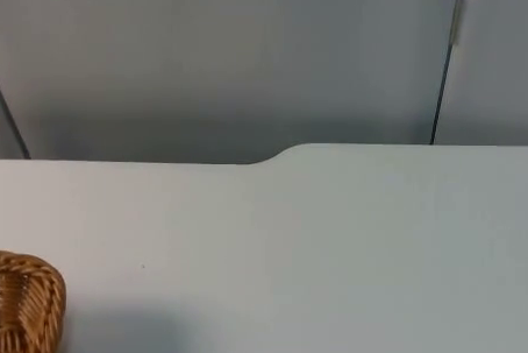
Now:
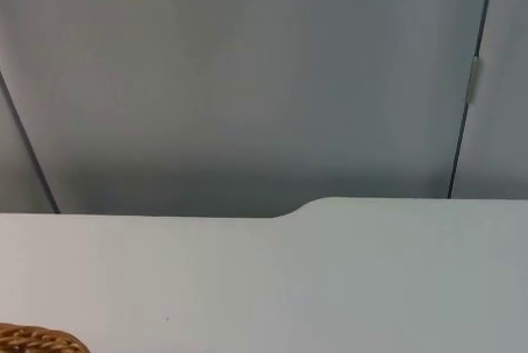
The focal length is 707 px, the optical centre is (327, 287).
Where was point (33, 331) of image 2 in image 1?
[0, 255]
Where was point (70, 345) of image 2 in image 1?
[40, 268]
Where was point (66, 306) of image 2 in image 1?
[36, 234]
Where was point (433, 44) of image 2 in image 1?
out of view
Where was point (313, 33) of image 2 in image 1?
out of view
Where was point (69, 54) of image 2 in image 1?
out of view
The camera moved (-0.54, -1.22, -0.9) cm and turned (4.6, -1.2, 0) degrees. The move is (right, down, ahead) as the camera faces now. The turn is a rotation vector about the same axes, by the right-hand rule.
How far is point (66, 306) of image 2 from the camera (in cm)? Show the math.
Match in image 1: (36, 234)
Lens distortion: small
Without the rotation = (36, 234) rotated by (-4.6, 1.2, 0) degrees = (54, 291)
Disparity in y = 291 - 306 = -15 px
Pixels from centre = 291 - 287 = 4 px
Depth = (focal length * move down - pixels from centre * move ahead) / disparity = (707 * (-1.22) - 4 * (-0.9)) / (-15) = (-862.54 - (-3.6)) / (-15) = -858.94 / (-15) = 57.3 cm
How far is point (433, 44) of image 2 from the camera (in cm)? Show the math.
Match in image 1: out of view, so can't triangulate
Depth by eye ≈ 56.5 cm
